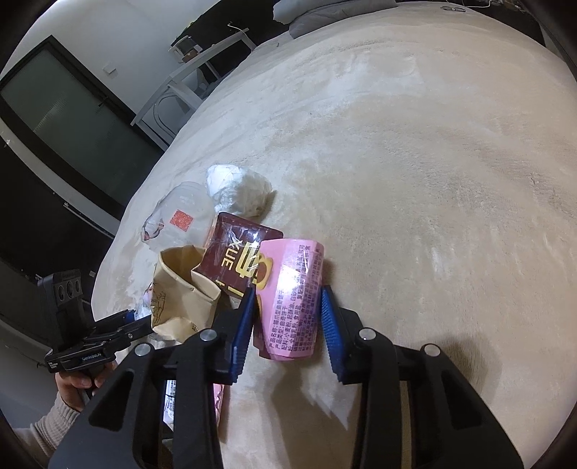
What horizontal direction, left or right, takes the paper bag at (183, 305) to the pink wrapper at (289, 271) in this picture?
Right.

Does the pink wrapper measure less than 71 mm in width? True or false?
True.

